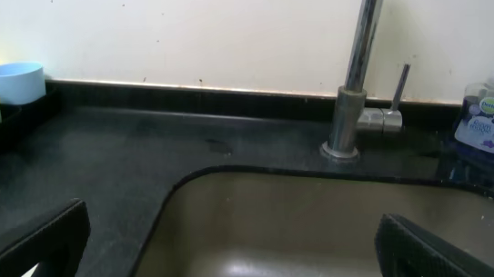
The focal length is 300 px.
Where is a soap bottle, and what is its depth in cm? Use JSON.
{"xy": [489, 124], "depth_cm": 43.0}
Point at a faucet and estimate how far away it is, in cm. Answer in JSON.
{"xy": [354, 118], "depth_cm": 40.8}
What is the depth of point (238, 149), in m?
0.45
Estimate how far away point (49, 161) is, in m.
0.41
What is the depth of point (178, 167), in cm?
40.6
